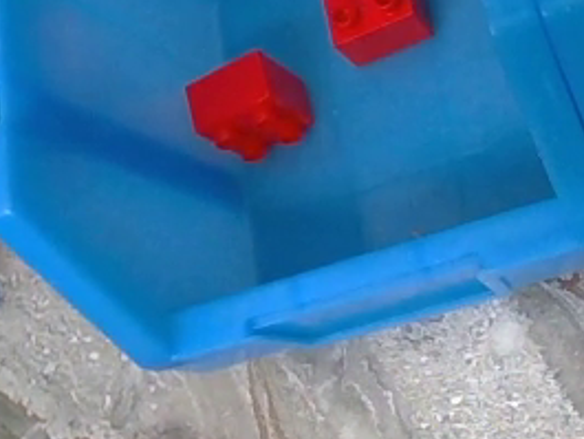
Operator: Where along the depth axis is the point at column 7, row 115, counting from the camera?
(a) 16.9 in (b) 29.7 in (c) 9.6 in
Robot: c
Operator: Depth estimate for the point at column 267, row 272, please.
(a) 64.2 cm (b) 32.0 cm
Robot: b
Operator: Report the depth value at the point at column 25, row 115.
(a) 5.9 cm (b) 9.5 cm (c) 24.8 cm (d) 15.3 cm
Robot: c
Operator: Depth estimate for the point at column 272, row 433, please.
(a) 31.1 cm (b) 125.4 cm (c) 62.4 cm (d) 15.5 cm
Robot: a
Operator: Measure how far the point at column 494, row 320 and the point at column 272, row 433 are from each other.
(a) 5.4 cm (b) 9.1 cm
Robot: b
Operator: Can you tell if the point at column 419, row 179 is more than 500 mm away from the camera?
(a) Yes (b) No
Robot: b
